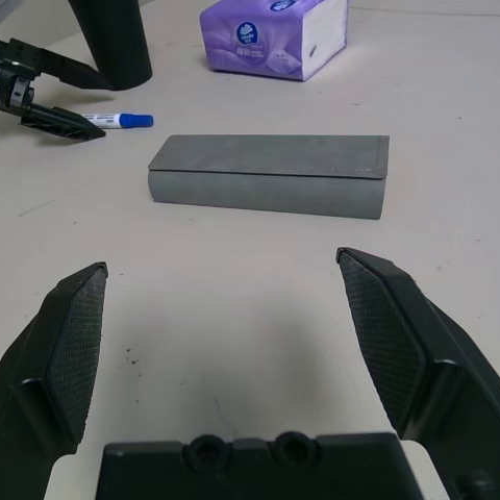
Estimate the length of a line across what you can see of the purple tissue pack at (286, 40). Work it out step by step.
Real size ≈ 14.5 cm
Edges: (204, 40), (345, 40)
Size in the image = 345 − 204 = 141 px
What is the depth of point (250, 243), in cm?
25.3
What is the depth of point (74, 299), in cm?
10.3
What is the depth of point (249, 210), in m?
0.28
